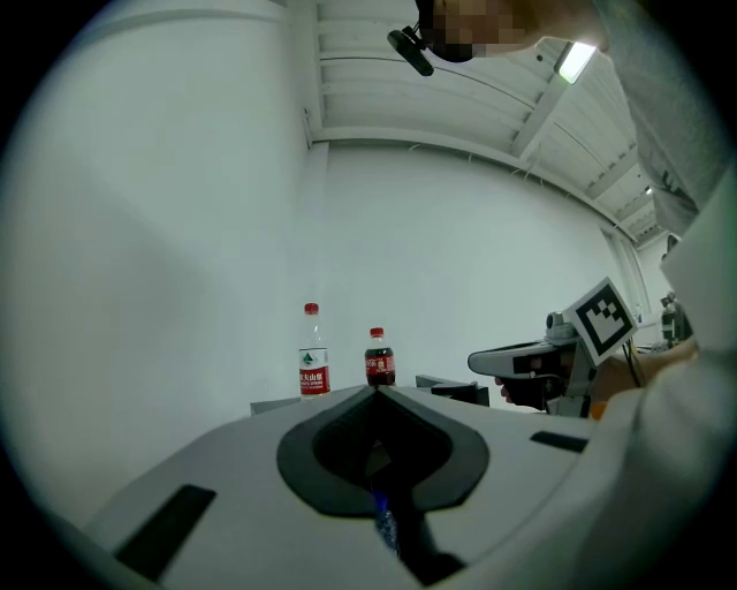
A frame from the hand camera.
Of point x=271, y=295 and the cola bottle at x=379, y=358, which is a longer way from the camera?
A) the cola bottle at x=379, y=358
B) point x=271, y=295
B)
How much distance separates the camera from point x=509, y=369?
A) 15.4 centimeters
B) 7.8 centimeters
A)
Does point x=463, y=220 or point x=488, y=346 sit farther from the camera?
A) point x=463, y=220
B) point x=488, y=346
A)
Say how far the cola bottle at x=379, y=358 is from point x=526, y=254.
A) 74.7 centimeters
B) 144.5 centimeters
B)
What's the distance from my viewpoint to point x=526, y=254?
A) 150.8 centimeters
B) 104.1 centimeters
B)
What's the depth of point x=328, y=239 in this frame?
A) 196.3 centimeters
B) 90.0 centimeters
B)
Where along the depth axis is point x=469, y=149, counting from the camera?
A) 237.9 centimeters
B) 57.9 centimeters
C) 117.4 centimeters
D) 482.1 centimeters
C)
